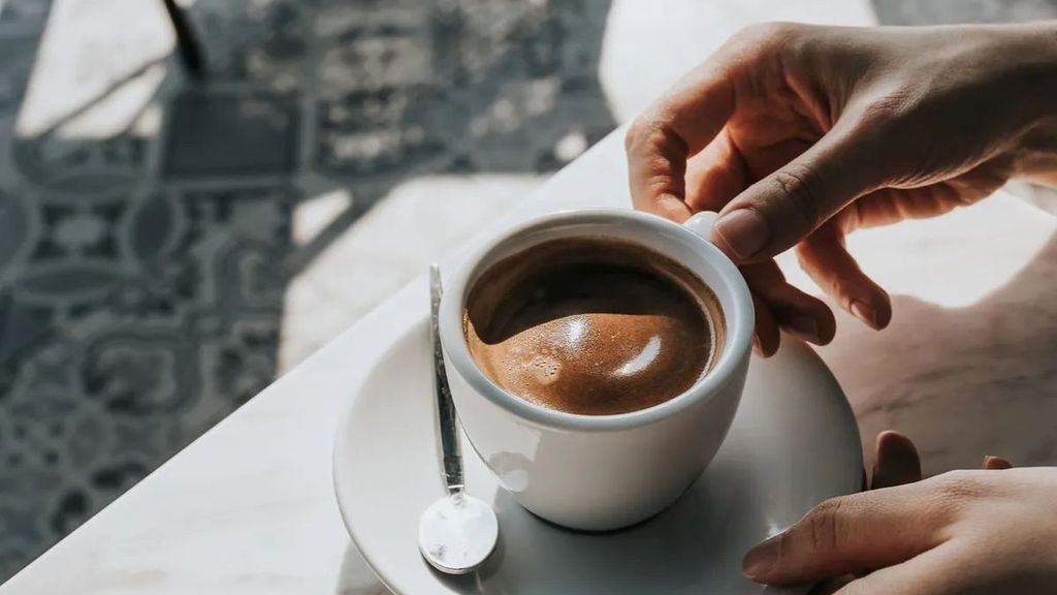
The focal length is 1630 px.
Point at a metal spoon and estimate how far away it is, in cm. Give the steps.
Position in the image: (456, 511)
Edges: (431, 265), (460, 572)
Size in pixels = sqrt((460 - 431)**2 + (572 - 265)**2) = 308 px
Physical size ~ 9.0 cm
Distance = focal length * physical size / size in pixels = 1630 * 9.0 / 308 = 47.6 cm
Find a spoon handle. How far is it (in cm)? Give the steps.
Position in the image: (444, 392)
Edges: (431, 264), (454, 492)
Size in pixels = sqrt((454 - 431)**2 + (492 - 264)**2) = 229 px
Physical size ~ 6.8 cm
Distance = focal length * physical size / size in pixels = 1630 * 6.8 / 229 = 48.4 cm
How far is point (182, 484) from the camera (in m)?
0.52
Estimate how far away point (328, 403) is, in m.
0.54
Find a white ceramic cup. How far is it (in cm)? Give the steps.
Position in the image: (602, 443)
Edges: (544, 517), (700, 215)
Size in pixels = sqrt((700 - 544)**2 + (517 - 215)**2) = 340 px
Physical size ~ 9.6 cm
Distance = focal length * physical size / size in pixels = 1630 * 9.6 / 340 = 46.0 cm
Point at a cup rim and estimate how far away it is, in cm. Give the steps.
Position in the image: (611, 420)
Edges: (440, 330), (753, 325)
Size in pixels = sqrt((753 - 440)**2 + (330 - 325)**2) = 313 px
Physical size ~ 8.8 cm
Distance = focal length * physical size / size in pixels = 1630 * 8.8 / 313 = 45.8 cm
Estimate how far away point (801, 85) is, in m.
0.58
